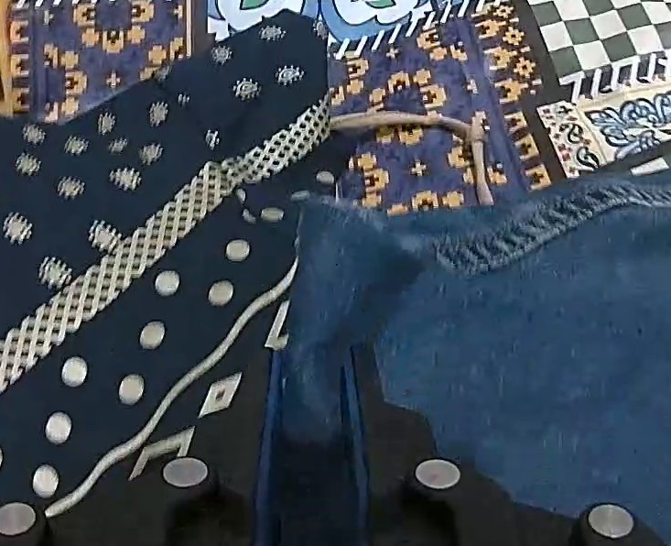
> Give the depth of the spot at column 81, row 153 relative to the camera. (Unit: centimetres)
20.8 cm
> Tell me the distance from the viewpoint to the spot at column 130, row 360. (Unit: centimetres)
16.3 cm
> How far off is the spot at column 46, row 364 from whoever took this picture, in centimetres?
15.6 cm
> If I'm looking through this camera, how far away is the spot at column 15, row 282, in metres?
0.165 m
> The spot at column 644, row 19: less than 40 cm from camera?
yes
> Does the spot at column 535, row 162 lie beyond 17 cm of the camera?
yes
